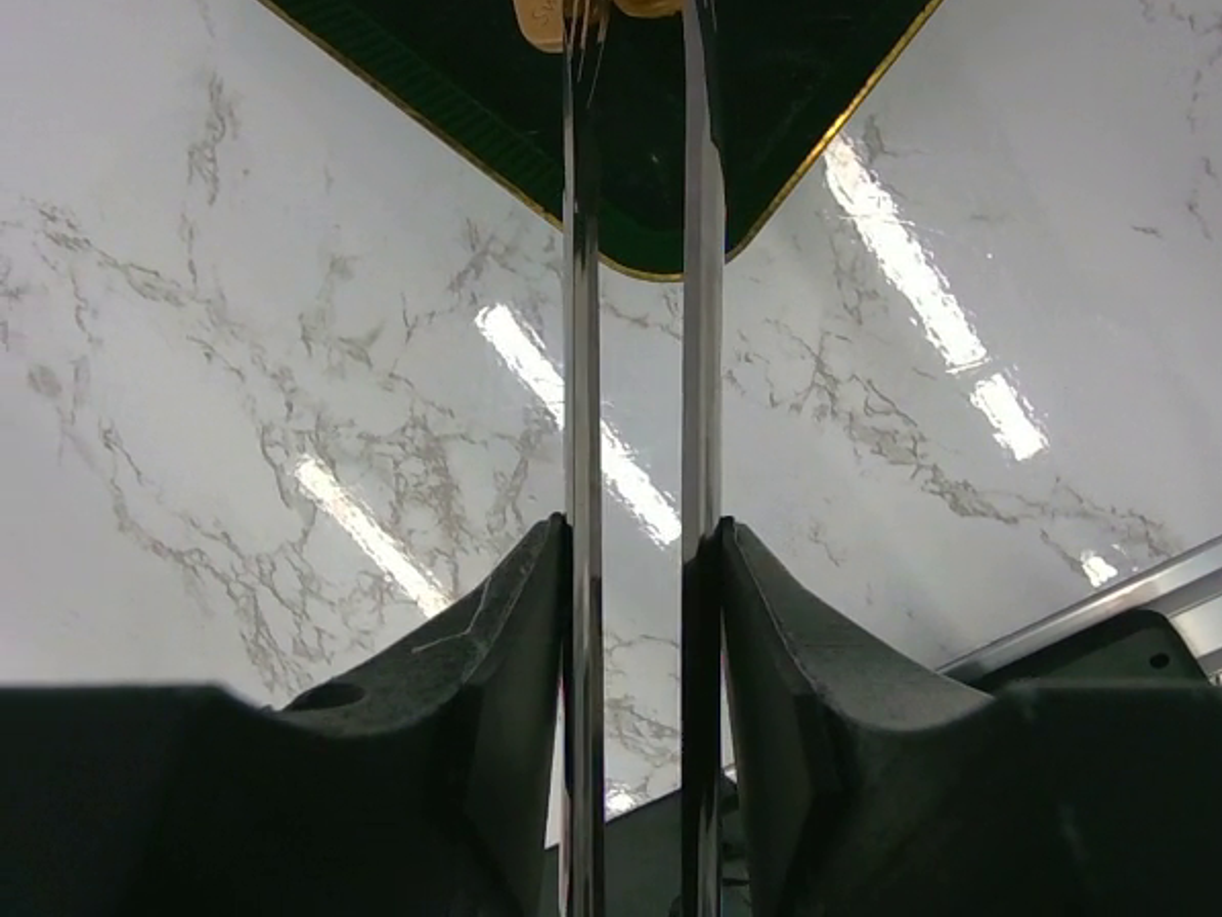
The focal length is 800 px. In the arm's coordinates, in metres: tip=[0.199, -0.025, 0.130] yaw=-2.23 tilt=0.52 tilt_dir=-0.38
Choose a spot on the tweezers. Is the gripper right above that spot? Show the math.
Tweezers: at (584, 707)
Going straight down, the gripper lands at: (702, 359)
Gap right in the picture: about -0.004 m
Gap up in the picture: about -0.012 m
Picture right, in the arm's axes = (cos(yaw), sin(yaw)) = (cos(-2.23), sin(-2.23)) = (-0.612, -0.790)
Picture up, in the arm's axes = (-sin(yaw), cos(yaw)) = (0.790, -0.612)
Move = gap right * picture right + gap up * picture up = -0.004 * (-0.612, -0.790) + (-0.012) * (0.790, -0.612) = (-0.007, 0.011) m
New position = tip + move = (0.199, -0.025) + (-0.007, 0.011) = (0.192, -0.014) m
Distance to move = sqrt((-0.007)^2 + 0.011^2) = 0.013 m
Lined up (within 0.02 m)? 0.013 < 0.02, so yes
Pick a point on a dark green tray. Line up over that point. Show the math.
Dark green tray: at (412, 11)
Going straight down, the gripper lands at: (702, 359)
Gap right in the picture: about -0.086 m
Gap up in the picture: about 0.104 m
Picture right, in the arm's axes = (cos(yaw), sin(yaw)) = (cos(-2.23), sin(-2.23)) = (-0.612, -0.790)
Picture up, in the arm's axes = (-sin(yaw), cos(yaw)) = (0.790, -0.612)
Move = gap right * picture right + gap up * picture up = -0.086 * (-0.612, -0.790) + 0.104 * (0.790, -0.612) = (0.135, 0.004) m
New position = tip + move = (0.199, -0.025) + (0.135, 0.004) = (0.334, -0.021) m
Distance to move = sqrt(0.135^2 + 0.004^2) = 0.135 m
Lined up already (within 0.02 m)? 0.135 >= 0.02, so no
